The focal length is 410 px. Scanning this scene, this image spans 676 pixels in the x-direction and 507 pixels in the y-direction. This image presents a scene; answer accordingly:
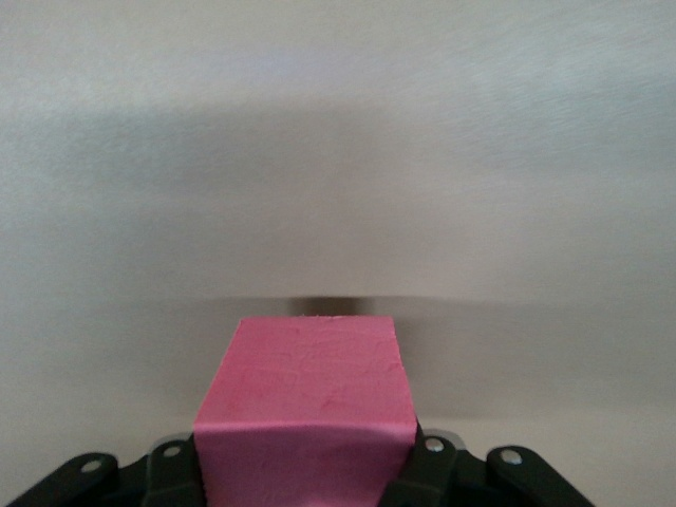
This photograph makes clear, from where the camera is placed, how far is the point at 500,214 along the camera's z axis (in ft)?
0.547

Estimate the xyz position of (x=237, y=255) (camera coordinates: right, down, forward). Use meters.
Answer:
(-0.046, 0.000, 0.180)

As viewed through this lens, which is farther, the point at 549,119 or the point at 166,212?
the point at 166,212

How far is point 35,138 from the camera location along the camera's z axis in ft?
0.557

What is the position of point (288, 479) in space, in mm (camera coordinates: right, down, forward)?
(-14, 60, 108)

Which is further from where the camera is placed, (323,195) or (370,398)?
(323,195)

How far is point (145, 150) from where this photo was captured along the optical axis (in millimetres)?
169

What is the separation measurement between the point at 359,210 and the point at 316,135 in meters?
0.035

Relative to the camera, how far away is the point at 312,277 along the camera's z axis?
18.1 cm

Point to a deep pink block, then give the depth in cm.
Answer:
[307, 401], 11.3 cm

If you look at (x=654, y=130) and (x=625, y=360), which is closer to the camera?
(x=654, y=130)

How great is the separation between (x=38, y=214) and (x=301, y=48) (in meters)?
0.137

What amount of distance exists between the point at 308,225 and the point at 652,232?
0.461 ft

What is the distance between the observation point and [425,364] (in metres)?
0.191

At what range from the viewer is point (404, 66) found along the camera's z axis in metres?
0.152

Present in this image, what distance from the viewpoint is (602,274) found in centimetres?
17.2

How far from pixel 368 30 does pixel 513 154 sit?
0.239 ft

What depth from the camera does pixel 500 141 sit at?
158 millimetres
